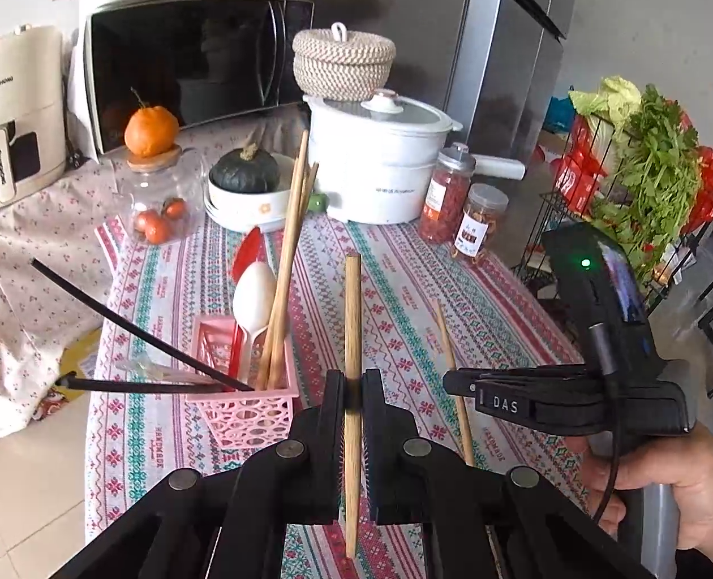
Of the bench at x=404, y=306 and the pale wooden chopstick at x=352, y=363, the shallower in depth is the pale wooden chopstick.
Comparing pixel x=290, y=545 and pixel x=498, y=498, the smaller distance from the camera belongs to pixel x=498, y=498.
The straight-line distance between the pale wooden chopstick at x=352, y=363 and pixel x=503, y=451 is 26.9cm.
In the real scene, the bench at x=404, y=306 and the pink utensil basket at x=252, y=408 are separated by 26.2cm, point to point.
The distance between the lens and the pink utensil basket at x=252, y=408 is 23.5cm.
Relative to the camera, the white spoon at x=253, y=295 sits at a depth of 25.0cm.
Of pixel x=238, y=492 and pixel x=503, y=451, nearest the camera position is pixel x=238, y=492.
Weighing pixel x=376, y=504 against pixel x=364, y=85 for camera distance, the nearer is pixel x=376, y=504.
